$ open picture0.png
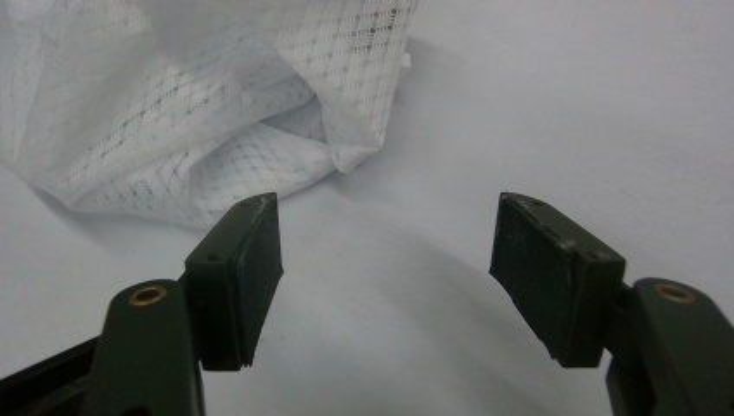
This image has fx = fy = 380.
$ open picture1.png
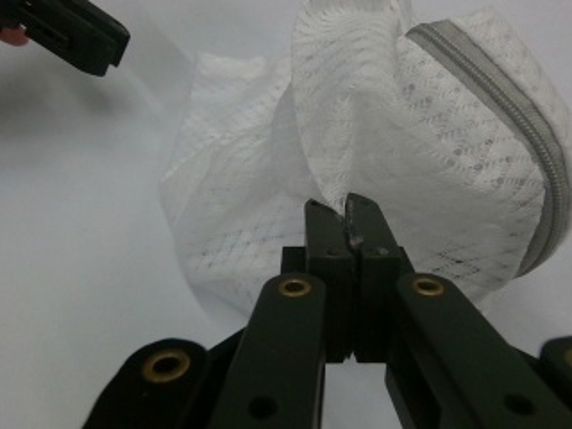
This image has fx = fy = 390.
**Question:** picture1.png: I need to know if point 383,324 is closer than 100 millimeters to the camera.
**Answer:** yes

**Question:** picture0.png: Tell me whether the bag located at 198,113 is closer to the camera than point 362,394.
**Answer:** no

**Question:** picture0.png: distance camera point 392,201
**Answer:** 148 millimeters

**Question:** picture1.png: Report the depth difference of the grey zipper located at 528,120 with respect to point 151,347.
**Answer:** 37 millimeters

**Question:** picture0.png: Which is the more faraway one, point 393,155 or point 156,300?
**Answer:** point 393,155

